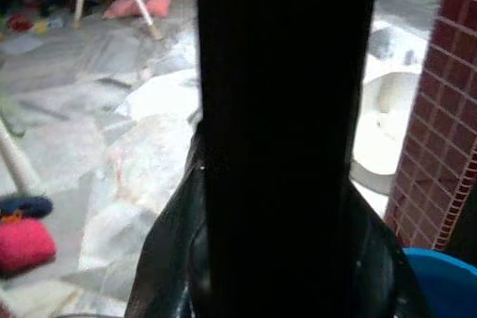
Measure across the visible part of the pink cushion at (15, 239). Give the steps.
True span ~ 12.2 cm
Edge pixels: (10, 223), (26, 267)
Span in pixels = sqrt((26 - 10)**2 + (267 - 223)**2) = 47 px
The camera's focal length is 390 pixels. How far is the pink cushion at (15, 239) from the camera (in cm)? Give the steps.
Distance from the camera = focal length * true span / span in pixels = 390 * 12.2 / 47 = 101.2 cm
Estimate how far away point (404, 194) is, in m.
0.855
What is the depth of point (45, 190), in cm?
120.1
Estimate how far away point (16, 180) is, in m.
1.107
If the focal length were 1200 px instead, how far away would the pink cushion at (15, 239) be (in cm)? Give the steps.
Distance from the camera = focal length * true span / span in pixels = 1200 * 12.2 / 47 = 311.5 cm
